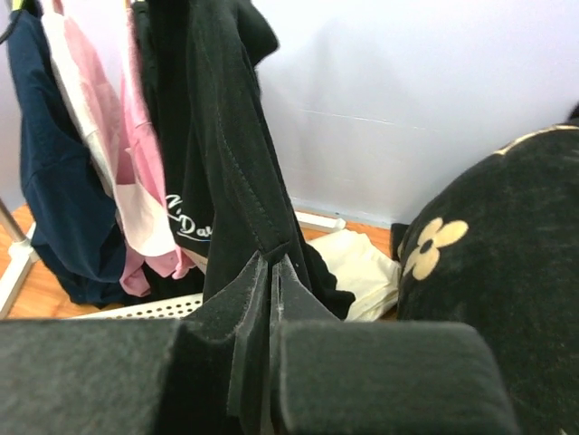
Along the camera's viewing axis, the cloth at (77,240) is 0.420 m out.
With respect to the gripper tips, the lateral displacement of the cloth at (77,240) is 0.246 m to the left.
